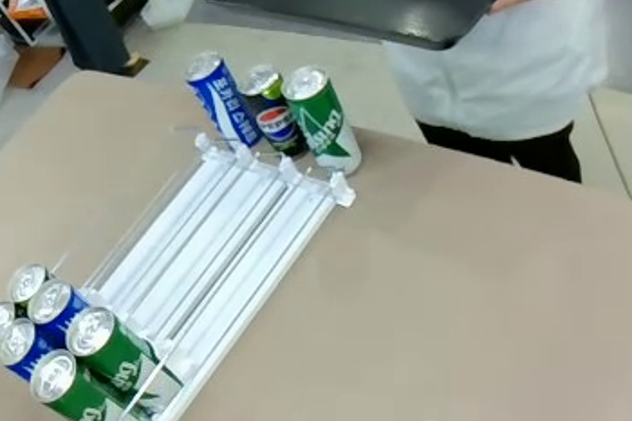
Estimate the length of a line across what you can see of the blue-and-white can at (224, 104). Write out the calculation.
Real span: about 13.3 cm
Edge pixels: (198, 56), (247, 145)
Apparent span = sqrt((247 - 198)^2 + (145 - 56)^2) = 102 px
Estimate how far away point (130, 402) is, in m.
0.608
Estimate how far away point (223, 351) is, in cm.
67.4
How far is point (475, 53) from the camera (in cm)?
77.9
